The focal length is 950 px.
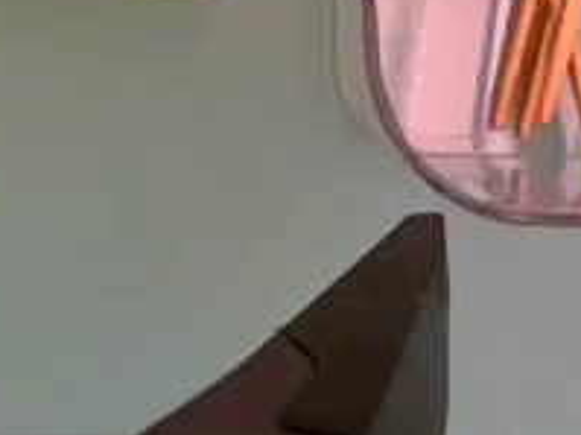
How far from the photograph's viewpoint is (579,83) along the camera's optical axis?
0.266m

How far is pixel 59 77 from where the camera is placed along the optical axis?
0.251 metres

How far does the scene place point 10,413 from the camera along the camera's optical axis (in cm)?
25.1

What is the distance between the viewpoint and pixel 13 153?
25.1 cm

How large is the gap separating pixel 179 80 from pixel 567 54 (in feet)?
0.354

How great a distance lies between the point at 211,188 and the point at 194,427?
19.2 cm

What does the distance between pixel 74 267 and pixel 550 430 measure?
0.135 m

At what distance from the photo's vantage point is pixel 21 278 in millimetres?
251

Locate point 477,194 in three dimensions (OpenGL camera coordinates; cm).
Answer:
(5.3, 0.6, -26.3)

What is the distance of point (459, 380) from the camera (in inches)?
10.36

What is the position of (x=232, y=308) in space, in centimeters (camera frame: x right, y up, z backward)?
(-1.4, -2.3, -25.7)

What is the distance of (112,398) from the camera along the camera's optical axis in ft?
0.832

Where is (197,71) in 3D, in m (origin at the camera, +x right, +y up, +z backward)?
(-0.024, 0.039, -0.255)

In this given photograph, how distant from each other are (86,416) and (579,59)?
16.2cm

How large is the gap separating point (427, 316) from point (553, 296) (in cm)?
19.3

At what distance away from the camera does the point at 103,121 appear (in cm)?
25.3

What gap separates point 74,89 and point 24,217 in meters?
0.034

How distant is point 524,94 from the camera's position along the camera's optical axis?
0.864 ft
